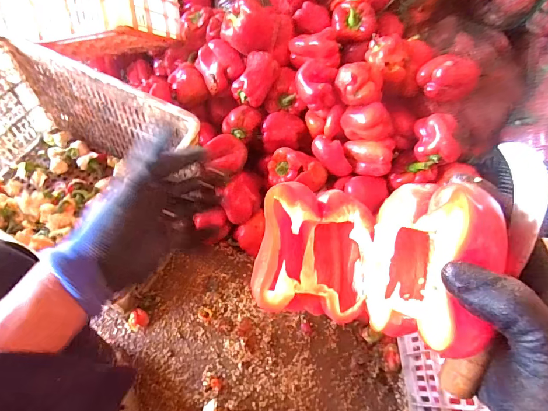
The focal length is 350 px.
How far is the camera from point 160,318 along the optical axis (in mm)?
741

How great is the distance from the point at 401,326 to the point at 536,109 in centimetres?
77.6

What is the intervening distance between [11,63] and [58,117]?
0.535 feet

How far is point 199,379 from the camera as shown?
27.45 inches

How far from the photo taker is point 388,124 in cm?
75.6

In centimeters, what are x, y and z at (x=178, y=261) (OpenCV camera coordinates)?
(-22.2, 13.0, 79.6)

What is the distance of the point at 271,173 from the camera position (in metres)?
0.761

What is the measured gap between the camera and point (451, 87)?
2.486ft

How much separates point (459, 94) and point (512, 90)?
0.130 metres

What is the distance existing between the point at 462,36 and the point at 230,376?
92.8cm

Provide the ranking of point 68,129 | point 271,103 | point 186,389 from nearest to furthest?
point 186,389 < point 271,103 < point 68,129

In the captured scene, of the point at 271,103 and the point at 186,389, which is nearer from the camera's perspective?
the point at 186,389

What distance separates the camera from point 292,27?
82.8 centimetres

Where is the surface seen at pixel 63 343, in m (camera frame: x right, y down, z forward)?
(-0.170, 0.111, 0.271)

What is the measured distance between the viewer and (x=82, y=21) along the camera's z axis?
0.702 m

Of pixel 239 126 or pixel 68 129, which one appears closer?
pixel 239 126

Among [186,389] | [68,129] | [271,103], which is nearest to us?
[186,389]

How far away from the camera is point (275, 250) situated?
0.283 meters

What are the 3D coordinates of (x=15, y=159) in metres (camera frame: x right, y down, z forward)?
(-0.672, -0.121, 0.862)

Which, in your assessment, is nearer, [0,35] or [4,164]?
[0,35]

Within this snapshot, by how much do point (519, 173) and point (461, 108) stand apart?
2.322 feet

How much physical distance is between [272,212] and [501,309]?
15.9cm

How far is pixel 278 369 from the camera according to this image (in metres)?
0.733
